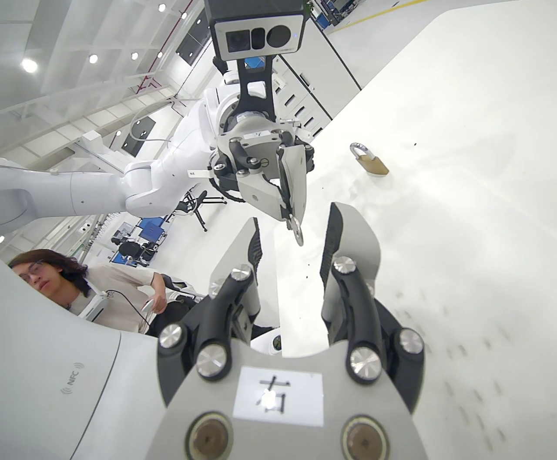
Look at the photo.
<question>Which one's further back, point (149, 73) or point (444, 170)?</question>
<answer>point (149, 73)</answer>
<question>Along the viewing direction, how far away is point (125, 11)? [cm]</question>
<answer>342</answer>
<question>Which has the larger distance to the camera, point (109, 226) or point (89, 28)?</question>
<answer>point (109, 226)</answer>
